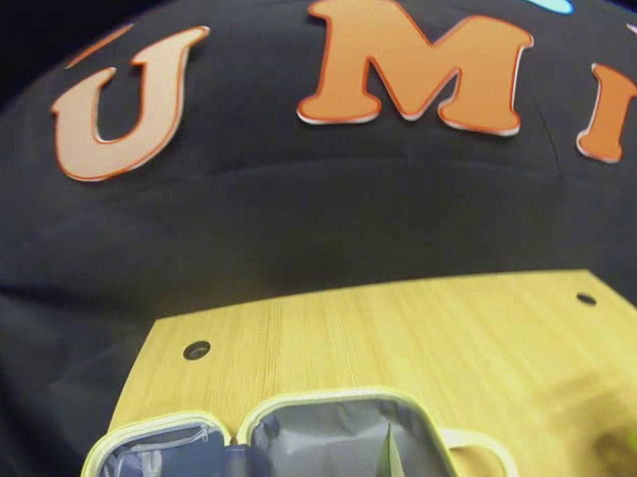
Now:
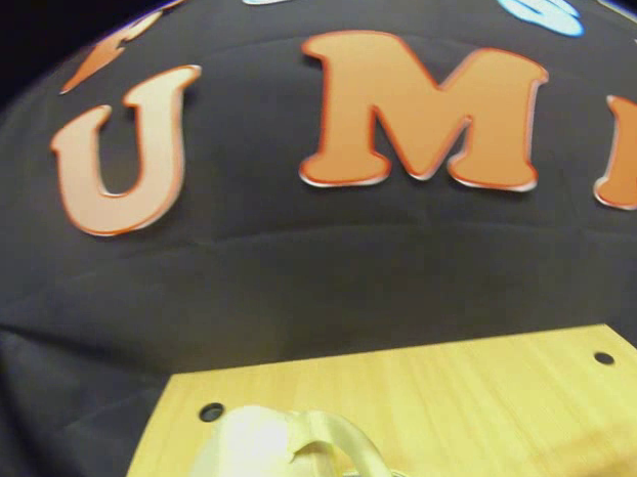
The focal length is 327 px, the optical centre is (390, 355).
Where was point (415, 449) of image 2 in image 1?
[410, 384]
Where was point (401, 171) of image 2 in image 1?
[393, 111]
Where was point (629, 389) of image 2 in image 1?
[614, 330]
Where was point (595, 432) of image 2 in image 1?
[585, 366]
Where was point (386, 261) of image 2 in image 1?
[375, 195]
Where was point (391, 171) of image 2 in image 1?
[383, 111]
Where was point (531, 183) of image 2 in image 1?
[514, 129]
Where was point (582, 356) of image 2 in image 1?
[566, 297]
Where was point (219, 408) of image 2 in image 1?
[204, 347]
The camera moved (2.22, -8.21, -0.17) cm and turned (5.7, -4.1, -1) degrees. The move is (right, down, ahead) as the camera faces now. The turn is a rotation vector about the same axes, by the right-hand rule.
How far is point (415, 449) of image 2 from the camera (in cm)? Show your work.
In image 1: (410, 384)
Lens distortion: too large to triangulate
Depth by eye: about 52.1 cm
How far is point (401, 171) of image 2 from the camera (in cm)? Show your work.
In image 1: (393, 111)
Lens distortion: too large to triangulate
Depth by eye: about 41.5 cm
